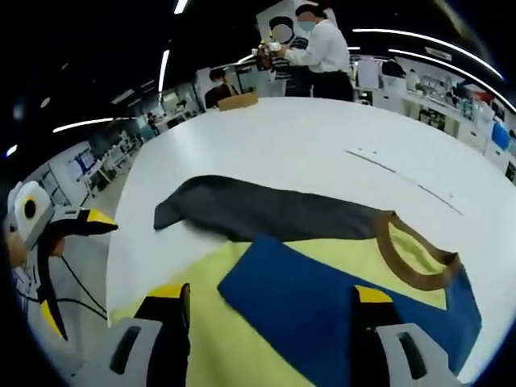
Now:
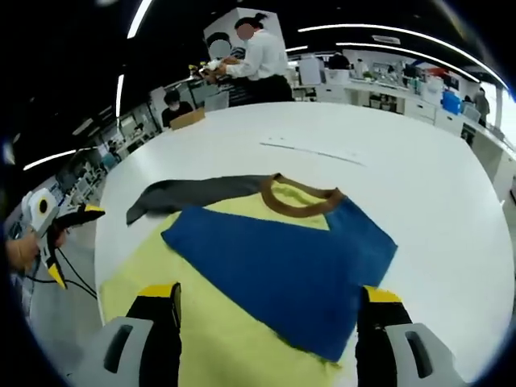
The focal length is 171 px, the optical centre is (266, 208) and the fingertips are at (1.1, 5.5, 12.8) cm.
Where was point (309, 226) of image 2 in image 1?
[431, 303]
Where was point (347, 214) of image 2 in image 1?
[460, 289]
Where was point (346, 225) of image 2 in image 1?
[458, 303]
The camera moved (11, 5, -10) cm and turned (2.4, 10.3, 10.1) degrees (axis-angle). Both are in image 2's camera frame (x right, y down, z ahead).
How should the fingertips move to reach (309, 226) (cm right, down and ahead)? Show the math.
In image 1: (431, 303)
Lens distortion: too large to triangulate
Depth ≈ 21.5 cm
Right of the camera = (x − centre x) × depth / focal length = (309 − 266) × 21.5 / 171 = 5.4 cm
Down from the camera = (y − centre y) × depth / focal length = (226 − 208) × 21.5 / 171 = 2.3 cm
From the fingertips = (right, down, depth) − fingertips = (5.4, 2.3, 21.5) − (1.1, 5.5, 12.8) = (4.3, -3.2, 8.7) cm
Would closing now pinch that exact spot? no
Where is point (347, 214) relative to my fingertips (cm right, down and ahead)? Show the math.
In image 1: (460, 289)
Lens distortion: too large to triangulate
Depth ≈ 21.2 cm
Right of the camera ≈ 10.9 cm
Down from the camera ≈ 0.9 cm
From the fingertips = (right, down, depth) − fingertips = (10.9, 0.9, 21.2) − (1.1, 5.5, 12.8) = (9.8, -4.6, 8.4) cm
Would closing now pinch that exact spot? no
